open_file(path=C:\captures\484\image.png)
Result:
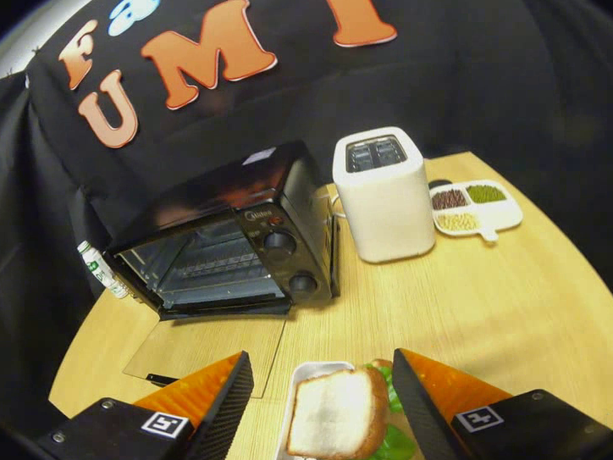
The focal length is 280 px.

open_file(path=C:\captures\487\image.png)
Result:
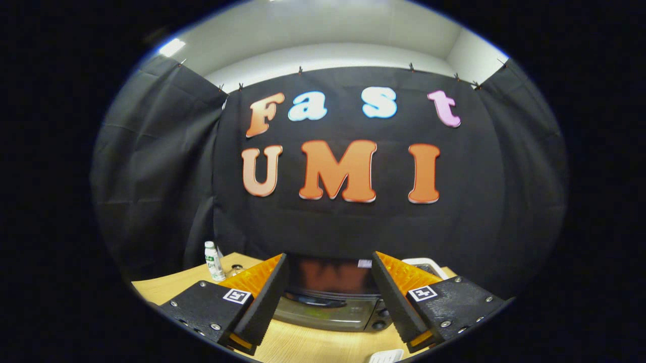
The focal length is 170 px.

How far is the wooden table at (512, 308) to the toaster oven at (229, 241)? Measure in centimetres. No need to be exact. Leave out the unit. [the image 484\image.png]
47

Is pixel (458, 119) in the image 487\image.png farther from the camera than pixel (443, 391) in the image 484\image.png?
Yes

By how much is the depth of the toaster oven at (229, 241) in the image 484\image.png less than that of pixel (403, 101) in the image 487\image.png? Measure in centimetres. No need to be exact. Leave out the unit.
15

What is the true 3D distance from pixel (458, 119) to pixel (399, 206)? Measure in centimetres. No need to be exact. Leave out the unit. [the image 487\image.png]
63

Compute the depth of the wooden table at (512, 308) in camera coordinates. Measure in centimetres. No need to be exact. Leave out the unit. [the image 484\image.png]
24

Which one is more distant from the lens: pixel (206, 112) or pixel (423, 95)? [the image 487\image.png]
pixel (206, 112)

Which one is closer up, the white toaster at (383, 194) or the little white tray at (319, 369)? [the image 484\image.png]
little white tray

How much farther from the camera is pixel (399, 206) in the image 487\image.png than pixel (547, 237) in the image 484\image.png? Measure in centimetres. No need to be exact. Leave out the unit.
34

